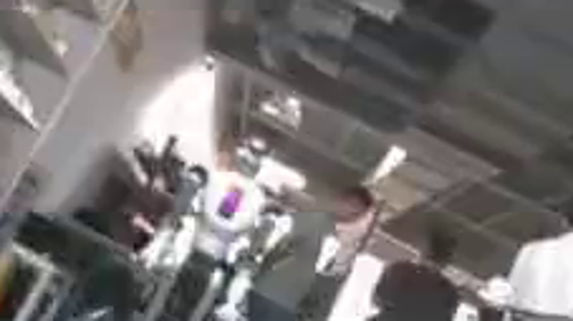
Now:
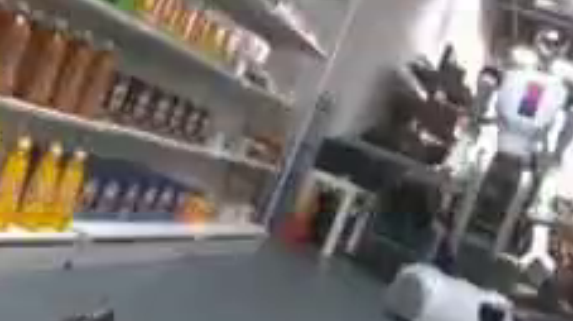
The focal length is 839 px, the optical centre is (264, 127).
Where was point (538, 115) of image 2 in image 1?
[235, 218]
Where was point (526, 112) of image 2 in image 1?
[224, 214]
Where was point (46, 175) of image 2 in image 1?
out of view
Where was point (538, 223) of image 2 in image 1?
out of view
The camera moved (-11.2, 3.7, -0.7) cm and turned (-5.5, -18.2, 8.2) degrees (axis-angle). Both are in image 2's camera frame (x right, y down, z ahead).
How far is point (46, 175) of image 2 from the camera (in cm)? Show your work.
In image 1: out of view, so can't triangulate
Depth ≈ 224.0 cm
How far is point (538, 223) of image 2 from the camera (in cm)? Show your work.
In image 1: out of view, so can't triangulate
Depth ≈ 421.5 cm
